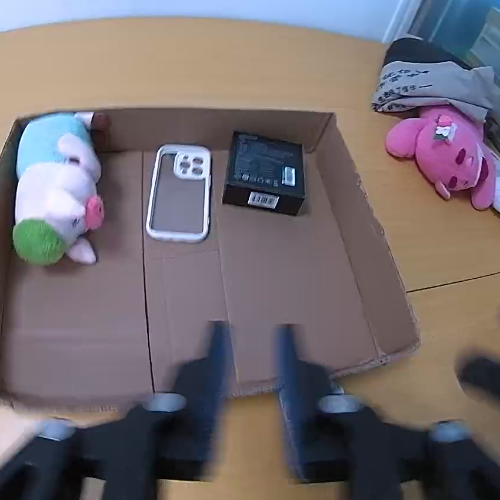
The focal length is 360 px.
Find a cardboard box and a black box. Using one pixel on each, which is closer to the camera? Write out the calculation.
Cardboard box: at (68, 335), depth: about 32.6 cm
Black box: at (265, 170), depth: about 44.8 cm
Compare the depths: 32.6 < 44.8
Closer: cardboard box
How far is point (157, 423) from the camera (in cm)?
7.3
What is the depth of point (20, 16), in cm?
63.0
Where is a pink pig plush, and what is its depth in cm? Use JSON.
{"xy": [444, 141], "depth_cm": 51.0}
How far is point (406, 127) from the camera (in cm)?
59.0
